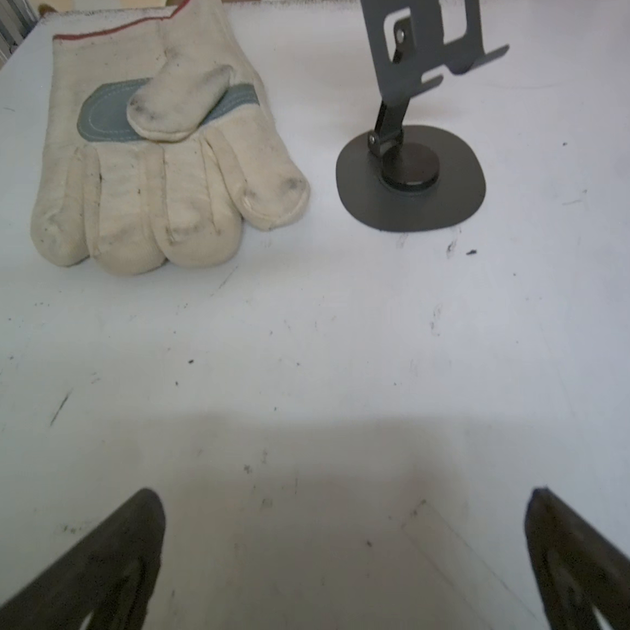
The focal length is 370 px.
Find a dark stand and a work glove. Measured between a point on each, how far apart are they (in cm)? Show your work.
Dark stand: pixel (411, 172), depth ≈ 19.9 cm
Work glove: pixel (163, 144), depth ≈ 20.7 cm
Offset across the image ≈ 14.0 cm
Depth offset = 20.7 − 19.9 = 0.8 cm
Total distance = √(offset across the image² + depth offset²) = √(14.0² + 0.8²) = 14.0 cm
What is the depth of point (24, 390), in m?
0.152
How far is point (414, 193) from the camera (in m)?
0.199
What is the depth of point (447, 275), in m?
0.173
